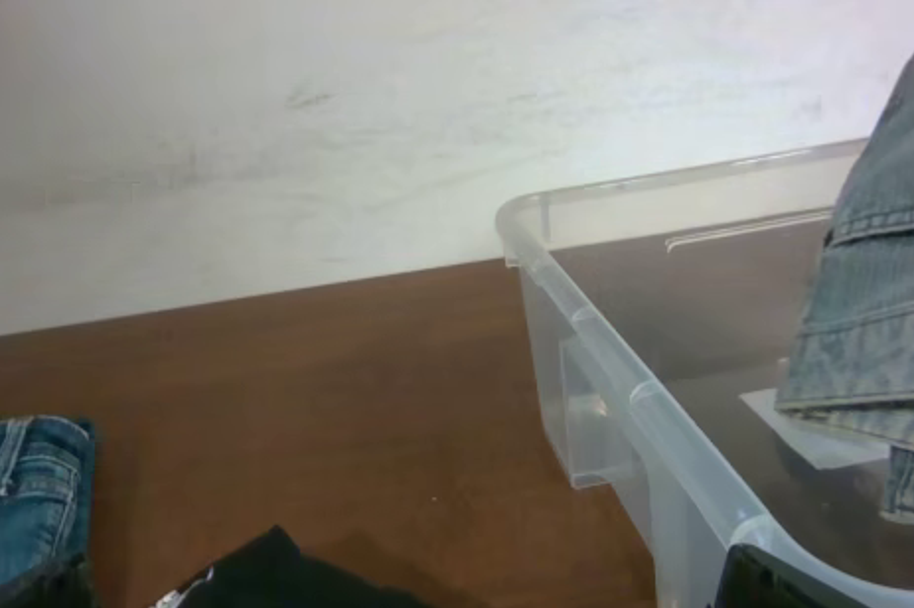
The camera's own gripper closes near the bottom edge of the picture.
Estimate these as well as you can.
Operator: Tell me the gap between the fingertips and the container at pixel (x=668, y=257). Answer in cm. Return JSON.
Robot: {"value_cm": 31.6}
